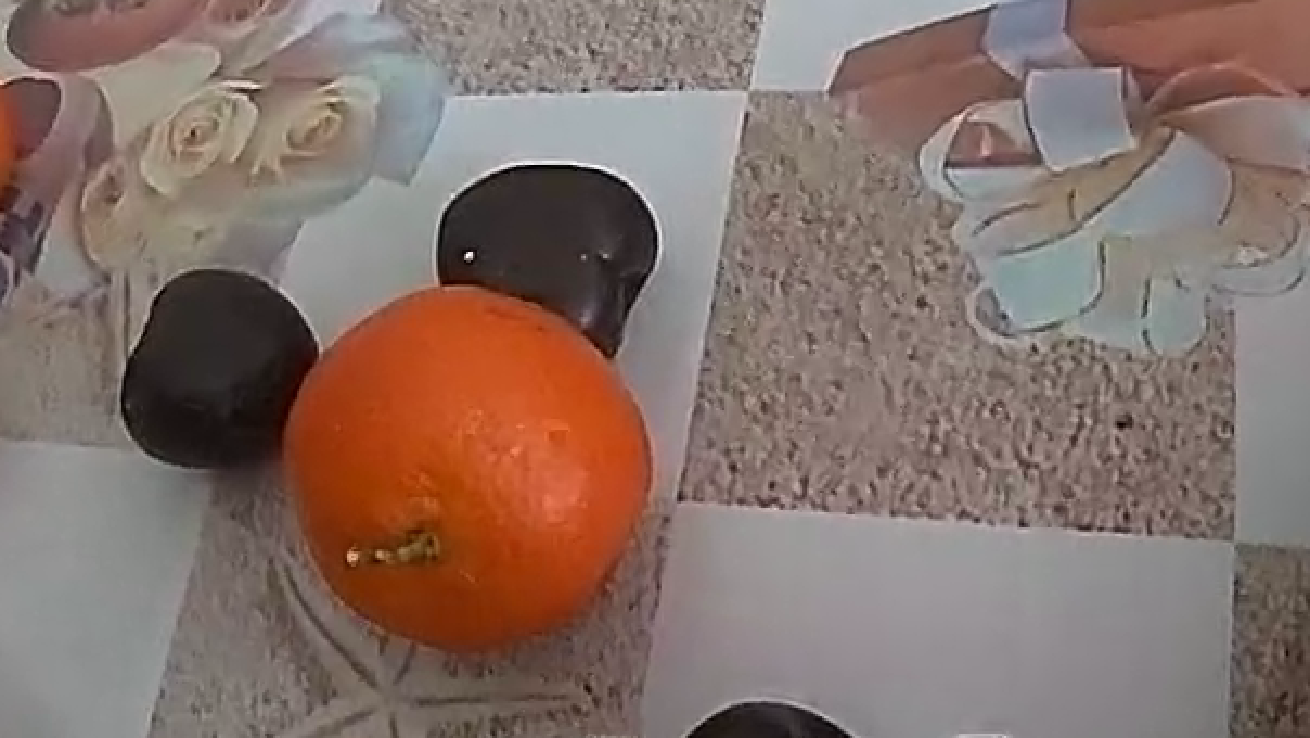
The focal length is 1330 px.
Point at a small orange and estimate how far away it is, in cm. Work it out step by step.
Pixel: (465, 461)
Opposite edges: (303, 388), (623, 549)
Size in pixels = √((623 − 303)² + (549 − 388)²) = 358 px
Real size ≈ 3.8 cm
Distance = focal length × real size / size in pixels = 1330 × 3.8 / 358 = 14.1 cm
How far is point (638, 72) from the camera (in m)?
0.19
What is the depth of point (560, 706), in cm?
15.2
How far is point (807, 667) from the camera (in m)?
0.15
